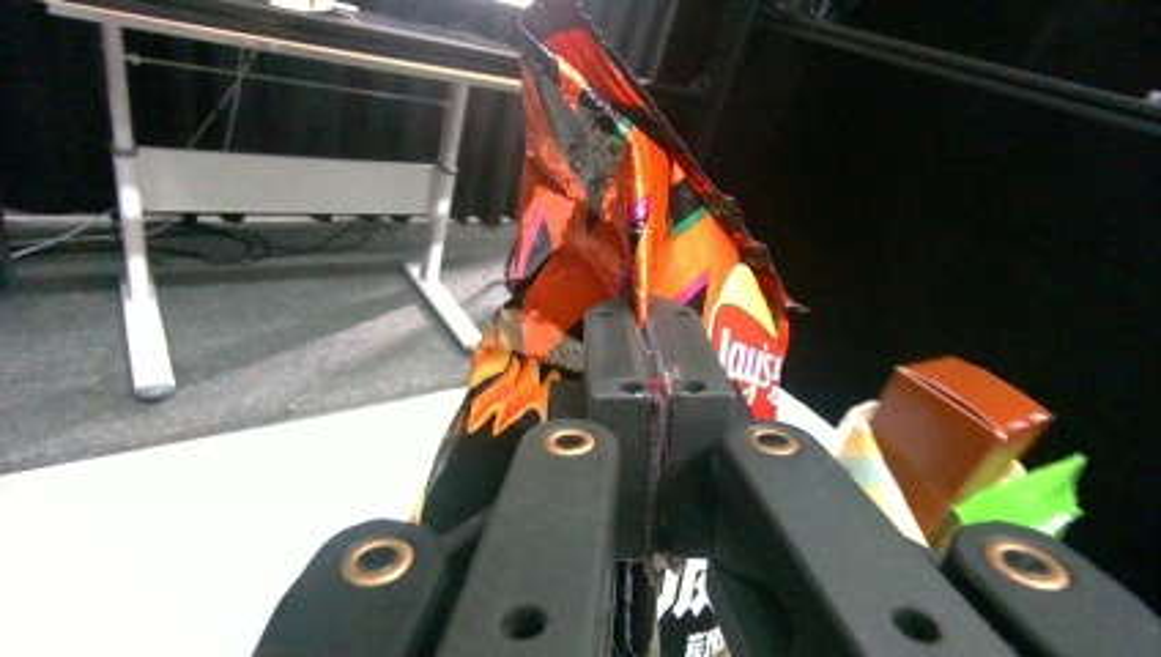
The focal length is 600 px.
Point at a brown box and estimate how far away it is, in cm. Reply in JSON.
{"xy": [957, 422], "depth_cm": 24.3}
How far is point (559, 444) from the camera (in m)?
0.074
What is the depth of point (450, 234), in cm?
231.5
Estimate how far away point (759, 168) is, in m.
1.452
